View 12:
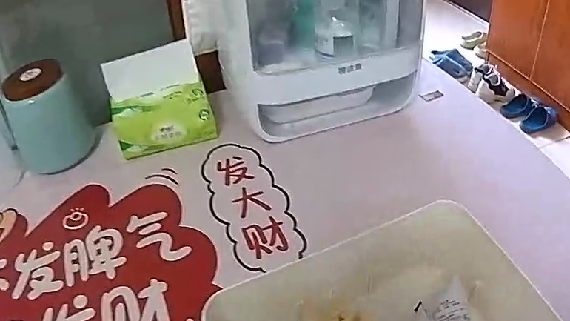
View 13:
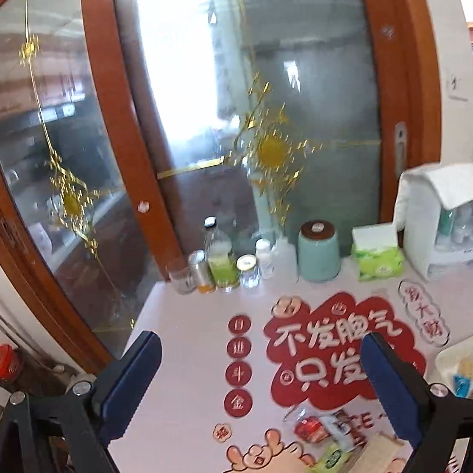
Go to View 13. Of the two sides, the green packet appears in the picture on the right.
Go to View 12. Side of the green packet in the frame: left.
